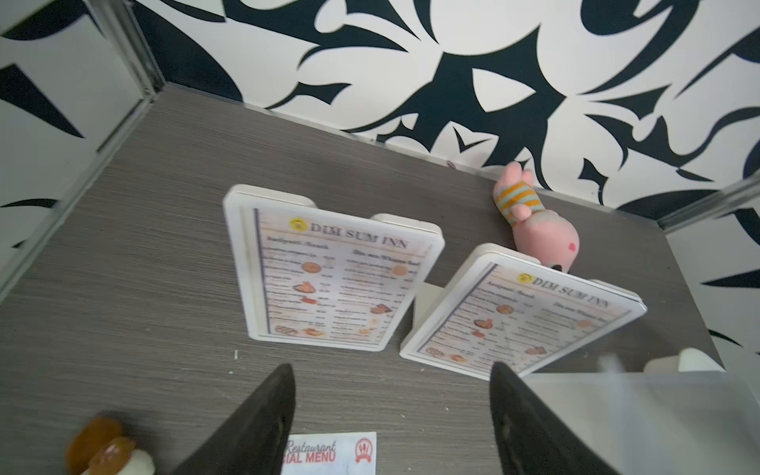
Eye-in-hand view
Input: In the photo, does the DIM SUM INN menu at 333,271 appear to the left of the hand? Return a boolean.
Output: True
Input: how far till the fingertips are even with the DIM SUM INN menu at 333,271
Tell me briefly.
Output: Close to 13.7 centimetres.
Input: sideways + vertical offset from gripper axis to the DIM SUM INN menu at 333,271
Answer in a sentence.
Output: It's 4.8 centimetres left and 5.3 centimetres down in the gripper's frame.
